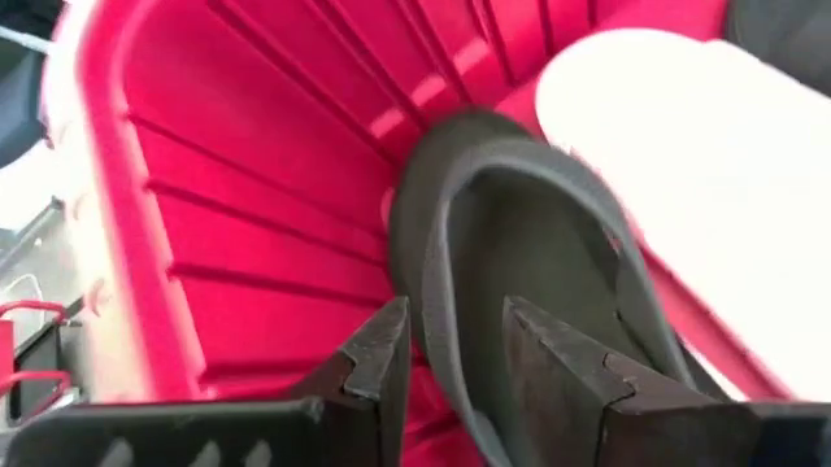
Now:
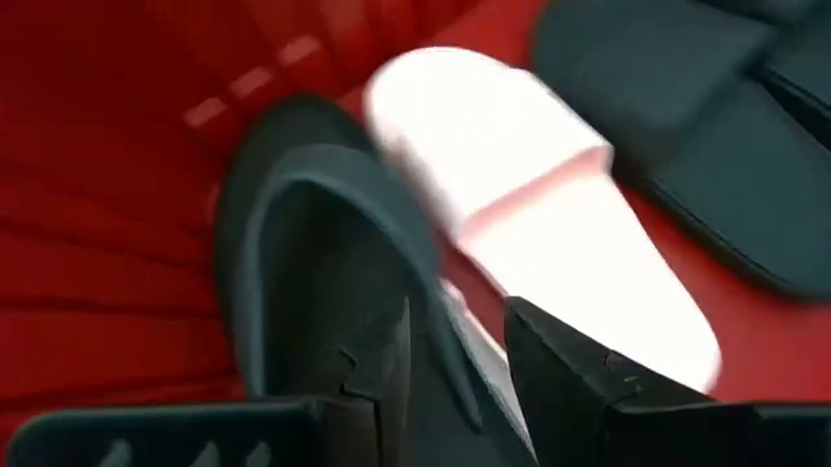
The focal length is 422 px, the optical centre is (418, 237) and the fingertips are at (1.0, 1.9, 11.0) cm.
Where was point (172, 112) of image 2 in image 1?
[359, 121]
